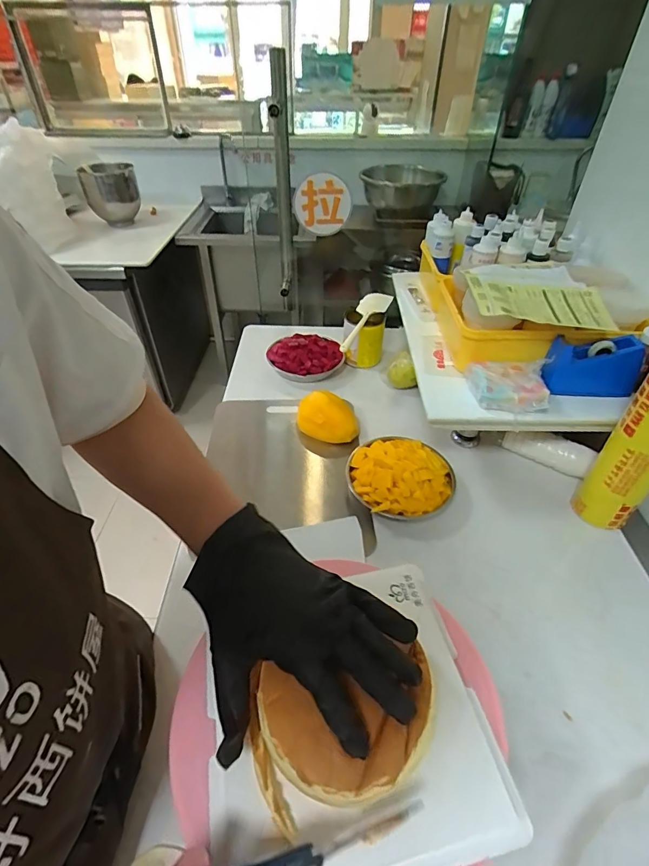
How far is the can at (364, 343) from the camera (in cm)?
103.1
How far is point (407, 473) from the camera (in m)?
0.703
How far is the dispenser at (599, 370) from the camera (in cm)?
69.6
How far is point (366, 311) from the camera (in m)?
0.995
